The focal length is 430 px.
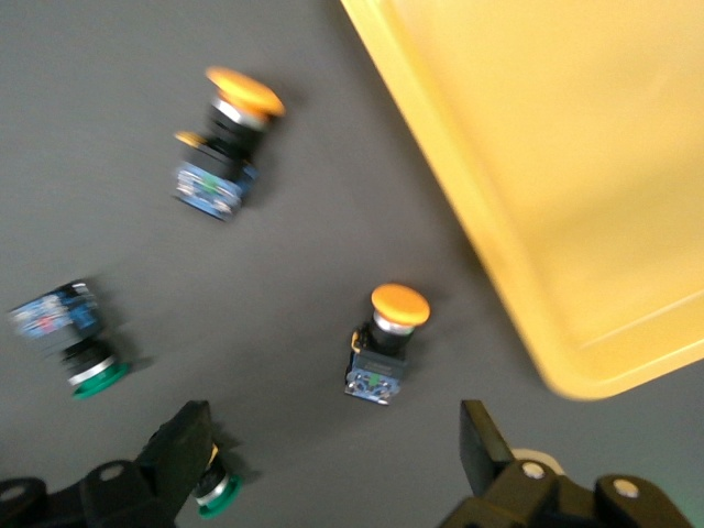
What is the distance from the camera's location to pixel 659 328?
0.286 m

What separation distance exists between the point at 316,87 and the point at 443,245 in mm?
128

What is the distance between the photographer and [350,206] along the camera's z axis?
27.7 cm

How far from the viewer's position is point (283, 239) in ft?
0.942

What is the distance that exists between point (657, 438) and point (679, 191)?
199mm

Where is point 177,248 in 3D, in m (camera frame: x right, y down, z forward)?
(-0.122, -0.012, 0.292)

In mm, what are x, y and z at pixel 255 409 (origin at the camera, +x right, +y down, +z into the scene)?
(-79, 115, 338)

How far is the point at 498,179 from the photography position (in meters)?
0.263

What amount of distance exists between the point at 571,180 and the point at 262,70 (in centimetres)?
19.9

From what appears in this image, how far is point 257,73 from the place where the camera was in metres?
0.250

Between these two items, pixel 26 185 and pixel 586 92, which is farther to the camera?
pixel 26 185

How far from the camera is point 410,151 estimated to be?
0.862ft

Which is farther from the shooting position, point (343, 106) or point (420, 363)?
point (420, 363)

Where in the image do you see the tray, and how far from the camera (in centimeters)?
(572,165), 25.9 centimeters

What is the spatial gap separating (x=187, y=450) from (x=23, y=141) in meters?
0.252

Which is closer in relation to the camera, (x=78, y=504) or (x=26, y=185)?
(x=78, y=504)

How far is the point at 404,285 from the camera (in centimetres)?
29.5

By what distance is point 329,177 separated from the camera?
0.889 feet
